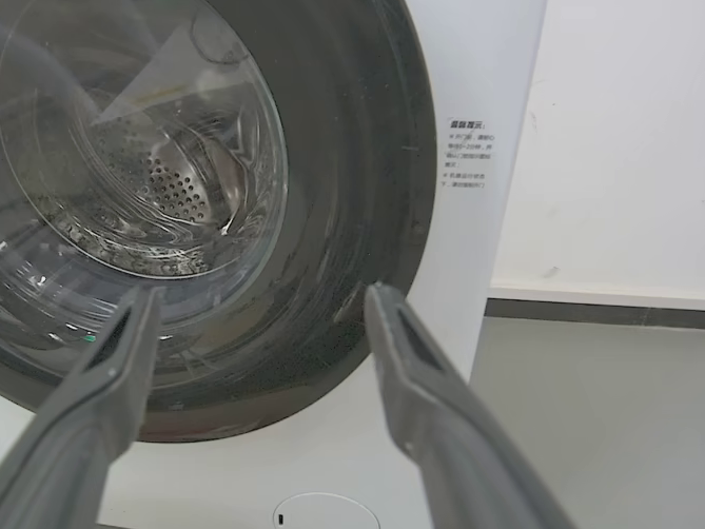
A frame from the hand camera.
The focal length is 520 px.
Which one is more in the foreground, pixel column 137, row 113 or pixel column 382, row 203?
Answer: Pixel column 382, row 203.
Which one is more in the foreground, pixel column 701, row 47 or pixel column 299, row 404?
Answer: Pixel column 299, row 404.
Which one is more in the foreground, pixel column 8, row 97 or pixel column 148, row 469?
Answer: Pixel column 8, row 97.
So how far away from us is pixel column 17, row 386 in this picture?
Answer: Approx. 44.1 centimetres.
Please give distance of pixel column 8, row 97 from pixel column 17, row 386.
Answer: Approx. 26.3 centimetres.
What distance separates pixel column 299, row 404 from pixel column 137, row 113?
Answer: Approx. 27.6 centimetres.
